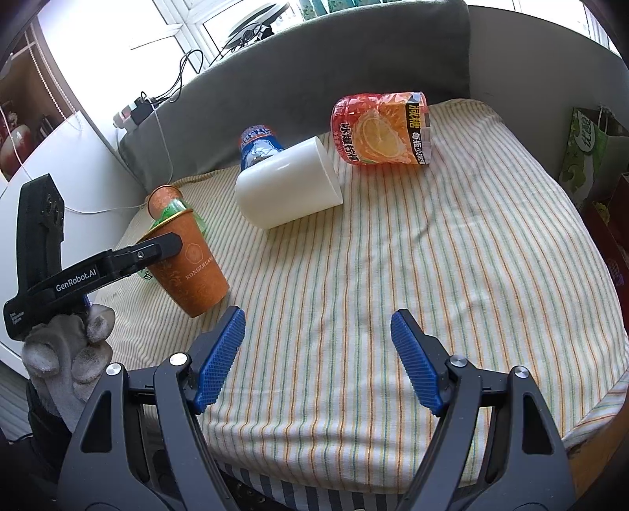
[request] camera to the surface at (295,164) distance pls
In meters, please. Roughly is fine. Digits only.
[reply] 0.21
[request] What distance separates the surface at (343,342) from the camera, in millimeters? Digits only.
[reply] 163
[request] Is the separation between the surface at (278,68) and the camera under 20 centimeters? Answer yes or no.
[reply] no
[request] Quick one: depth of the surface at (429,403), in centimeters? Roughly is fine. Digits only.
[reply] 6
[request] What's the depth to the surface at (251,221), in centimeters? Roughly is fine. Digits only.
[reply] 24
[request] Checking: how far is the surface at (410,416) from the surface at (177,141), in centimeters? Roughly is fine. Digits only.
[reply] 61
